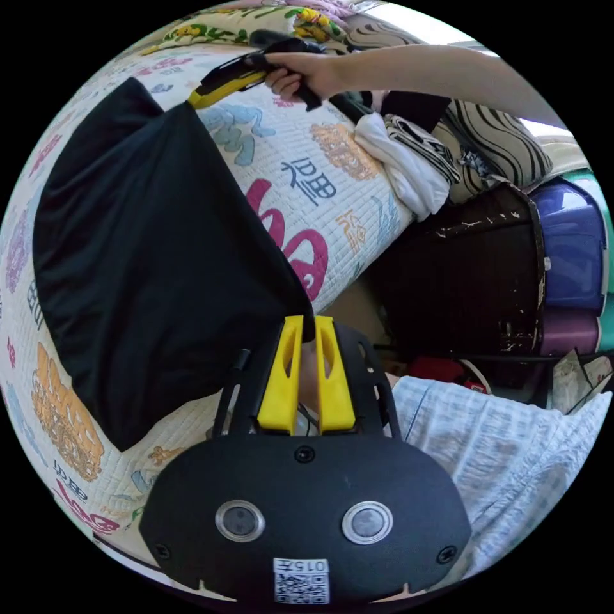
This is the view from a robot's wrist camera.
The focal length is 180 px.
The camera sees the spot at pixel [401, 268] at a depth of 63.2 centimeters.
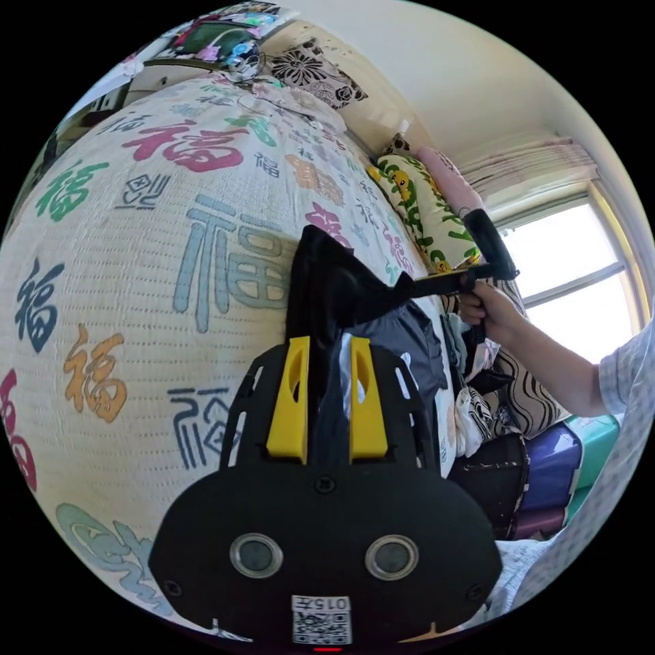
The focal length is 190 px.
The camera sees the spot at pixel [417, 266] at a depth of 77.7 centimeters.
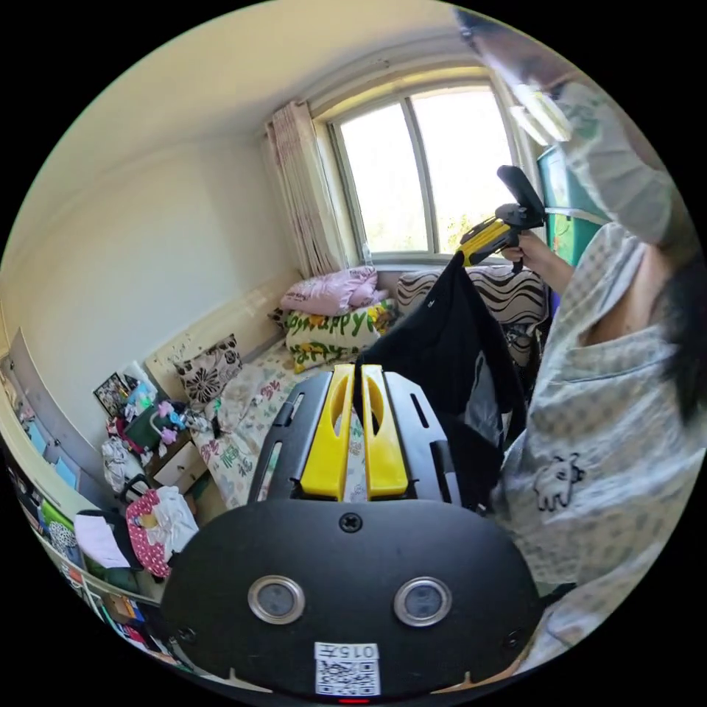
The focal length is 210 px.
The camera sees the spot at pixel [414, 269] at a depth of 144.6 centimeters.
